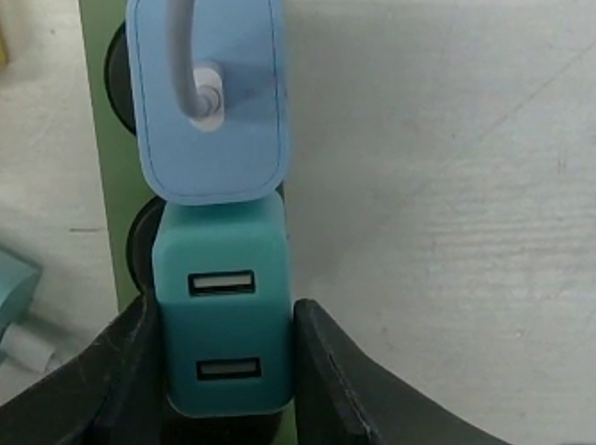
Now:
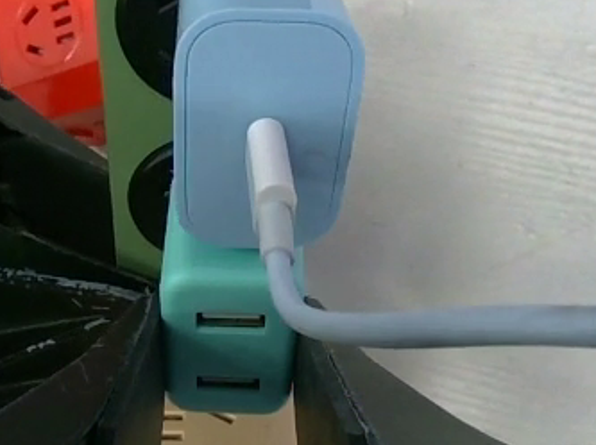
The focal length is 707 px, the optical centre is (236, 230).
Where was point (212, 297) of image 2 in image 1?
moved
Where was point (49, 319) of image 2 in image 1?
moved
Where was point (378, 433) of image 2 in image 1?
on the gripper
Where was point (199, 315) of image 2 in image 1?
moved
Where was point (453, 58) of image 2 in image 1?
out of view
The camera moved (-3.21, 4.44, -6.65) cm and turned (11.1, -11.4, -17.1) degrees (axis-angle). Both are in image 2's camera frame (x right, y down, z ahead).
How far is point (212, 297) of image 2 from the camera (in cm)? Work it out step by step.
In image 1: it moved, so can't triangulate
Estimated depth ≈ 12.4 cm
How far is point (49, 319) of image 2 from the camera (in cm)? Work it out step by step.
In image 1: it moved, so can't triangulate
Estimated depth ≈ 17.2 cm
